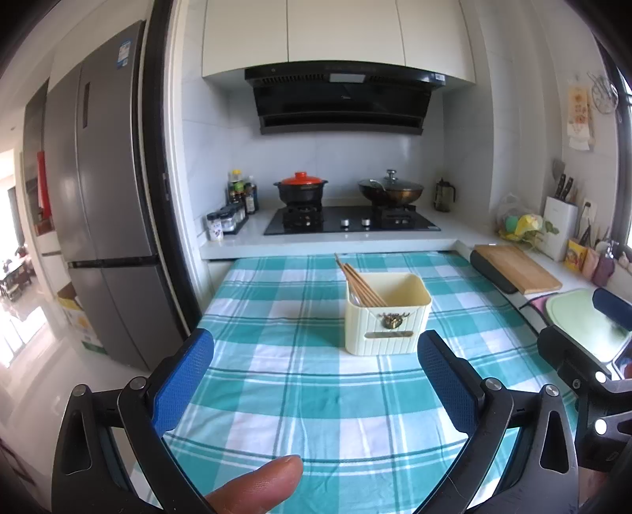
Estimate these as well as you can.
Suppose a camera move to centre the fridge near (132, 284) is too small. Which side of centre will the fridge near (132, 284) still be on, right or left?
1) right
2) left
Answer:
2)
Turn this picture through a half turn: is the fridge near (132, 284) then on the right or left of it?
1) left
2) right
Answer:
2)
